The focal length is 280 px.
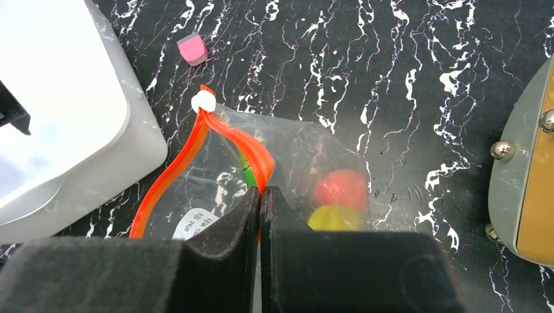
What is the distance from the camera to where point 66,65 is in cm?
49.3

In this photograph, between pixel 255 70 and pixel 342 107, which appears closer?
pixel 342 107

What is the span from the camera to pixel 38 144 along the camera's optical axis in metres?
0.504

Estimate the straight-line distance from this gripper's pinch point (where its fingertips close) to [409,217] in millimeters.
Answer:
276

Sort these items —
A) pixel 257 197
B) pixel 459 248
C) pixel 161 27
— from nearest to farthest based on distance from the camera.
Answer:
1. pixel 257 197
2. pixel 459 248
3. pixel 161 27

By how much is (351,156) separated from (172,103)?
0.310m

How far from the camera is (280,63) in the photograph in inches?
18.28

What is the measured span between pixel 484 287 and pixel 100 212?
0.531m

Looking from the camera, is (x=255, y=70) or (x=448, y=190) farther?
(x=255, y=70)

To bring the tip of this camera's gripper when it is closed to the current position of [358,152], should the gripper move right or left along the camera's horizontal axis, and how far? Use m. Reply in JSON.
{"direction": "right", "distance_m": 0.121}

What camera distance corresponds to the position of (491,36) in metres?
0.409

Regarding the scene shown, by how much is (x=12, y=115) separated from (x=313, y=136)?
0.387 meters

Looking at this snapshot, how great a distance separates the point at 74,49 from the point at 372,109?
1.633 ft

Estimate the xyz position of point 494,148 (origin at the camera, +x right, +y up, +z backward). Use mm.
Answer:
(236, 12, -305)

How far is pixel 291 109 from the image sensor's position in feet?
1.427

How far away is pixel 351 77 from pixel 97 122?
441 millimetres

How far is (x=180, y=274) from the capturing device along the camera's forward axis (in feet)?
0.128

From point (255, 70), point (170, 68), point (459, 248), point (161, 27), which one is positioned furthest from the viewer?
point (161, 27)

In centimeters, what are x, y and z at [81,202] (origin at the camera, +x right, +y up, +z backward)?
(-27.3, -6.0, -39.1)

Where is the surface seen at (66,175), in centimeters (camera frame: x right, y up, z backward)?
(-23.0, -1.7, -30.6)

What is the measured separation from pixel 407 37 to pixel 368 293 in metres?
0.491

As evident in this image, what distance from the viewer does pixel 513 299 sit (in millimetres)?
309

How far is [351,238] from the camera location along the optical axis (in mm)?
35

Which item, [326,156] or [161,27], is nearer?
[326,156]

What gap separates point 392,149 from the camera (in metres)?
0.386

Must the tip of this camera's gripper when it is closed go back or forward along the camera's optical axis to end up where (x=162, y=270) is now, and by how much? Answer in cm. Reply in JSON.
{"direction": "back", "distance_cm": 11.5}

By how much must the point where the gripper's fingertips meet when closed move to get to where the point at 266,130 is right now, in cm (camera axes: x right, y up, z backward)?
(-0.8, 6.1, -28.1)
